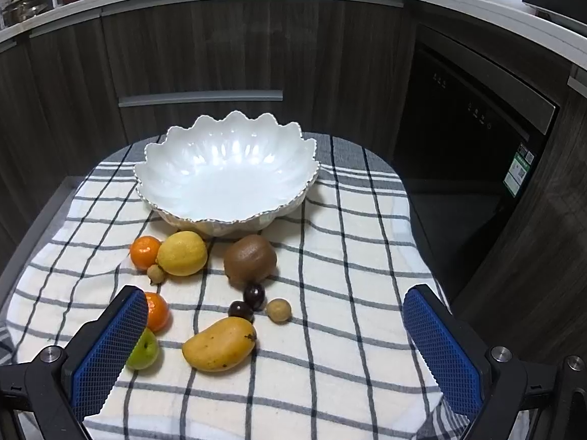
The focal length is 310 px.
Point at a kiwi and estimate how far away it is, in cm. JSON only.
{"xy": [249, 262], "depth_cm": 34.6}
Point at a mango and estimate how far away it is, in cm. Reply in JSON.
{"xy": [226, 342], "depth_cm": 27.3}
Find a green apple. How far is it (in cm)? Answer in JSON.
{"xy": [144, 353], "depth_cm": 26.1}
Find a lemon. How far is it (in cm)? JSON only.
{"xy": [181, 255], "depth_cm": 34.9}
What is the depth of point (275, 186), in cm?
50.2
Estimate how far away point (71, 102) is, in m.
0.970
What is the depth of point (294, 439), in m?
0.224
